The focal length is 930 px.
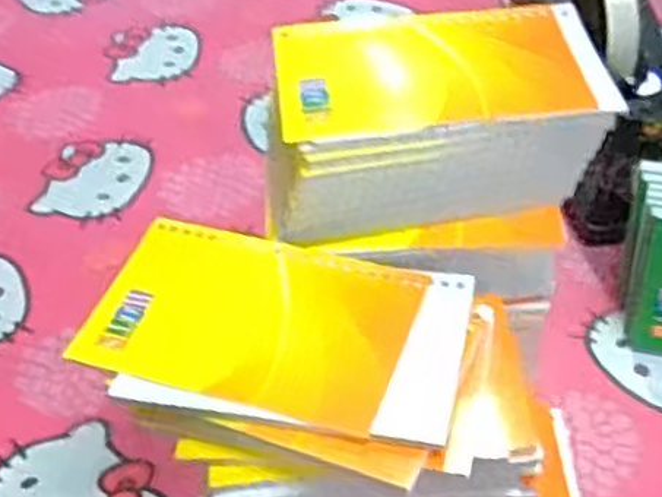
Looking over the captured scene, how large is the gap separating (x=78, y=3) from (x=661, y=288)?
22.11 inches

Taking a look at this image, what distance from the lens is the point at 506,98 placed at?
1.259ft

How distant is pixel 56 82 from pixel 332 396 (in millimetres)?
465

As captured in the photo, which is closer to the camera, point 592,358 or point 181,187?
point 592,358

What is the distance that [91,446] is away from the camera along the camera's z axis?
19.13 inches

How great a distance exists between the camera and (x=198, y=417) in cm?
36.6

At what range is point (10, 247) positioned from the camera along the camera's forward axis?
59.6 cm

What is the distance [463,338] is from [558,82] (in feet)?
0.382

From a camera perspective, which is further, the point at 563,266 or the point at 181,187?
the point at 181,187

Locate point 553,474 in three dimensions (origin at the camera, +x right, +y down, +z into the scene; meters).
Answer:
(0.107, 0.109, 0.441)

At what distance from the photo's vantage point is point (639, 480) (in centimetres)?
44.5

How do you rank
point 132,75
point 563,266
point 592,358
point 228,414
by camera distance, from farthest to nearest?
point 132,75 → point 563,266 → point 592,358 → point 228,414

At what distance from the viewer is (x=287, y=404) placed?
359 mm

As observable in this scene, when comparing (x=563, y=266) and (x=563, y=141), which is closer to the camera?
(x=563, y=141)

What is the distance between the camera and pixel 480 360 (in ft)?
1.253

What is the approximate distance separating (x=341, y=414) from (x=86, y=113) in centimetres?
41.7

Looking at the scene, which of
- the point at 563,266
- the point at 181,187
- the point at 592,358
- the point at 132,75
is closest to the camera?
the point at 592,358

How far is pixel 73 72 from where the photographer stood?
28.94 inches

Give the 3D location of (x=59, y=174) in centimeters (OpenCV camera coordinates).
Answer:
(-18.2, -5.0, 64.4)

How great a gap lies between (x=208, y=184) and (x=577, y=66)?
29.9 centimetres

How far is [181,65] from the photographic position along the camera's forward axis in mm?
733

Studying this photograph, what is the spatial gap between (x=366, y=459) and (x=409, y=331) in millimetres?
56

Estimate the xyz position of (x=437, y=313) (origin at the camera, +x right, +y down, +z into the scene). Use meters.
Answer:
(0.044, 0.027, 0.376)
